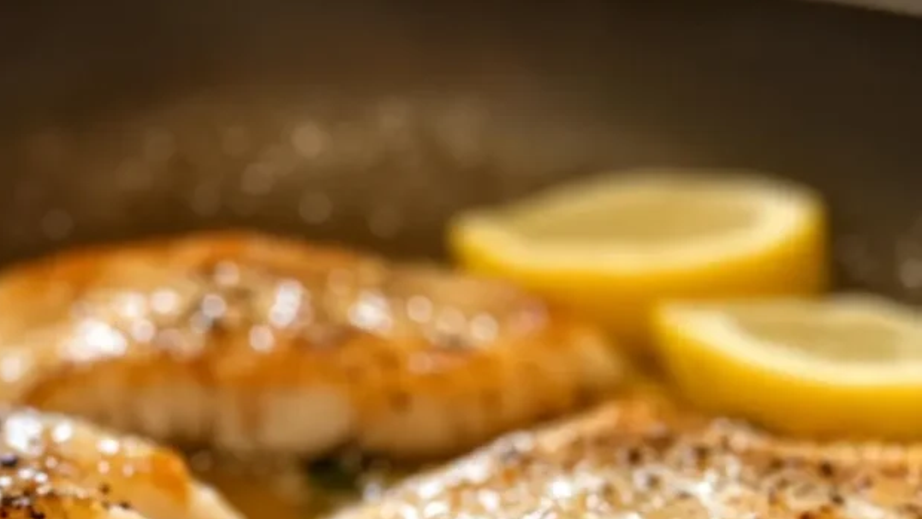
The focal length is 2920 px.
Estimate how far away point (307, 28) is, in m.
0.54
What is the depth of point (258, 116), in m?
0.54
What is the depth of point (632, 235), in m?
0.51
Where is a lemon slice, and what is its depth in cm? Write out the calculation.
Location: (652, 243)
Opposite edges: (454, 249), (824, 237)
Size in the image = √((824 − 454)² + (249 − 237)²) = 370 px
Actual size ≈ 6.4 cm
Distance = focal length × actual size / size in the image = 2920 × 6.4 / 370 = 50.5 cm
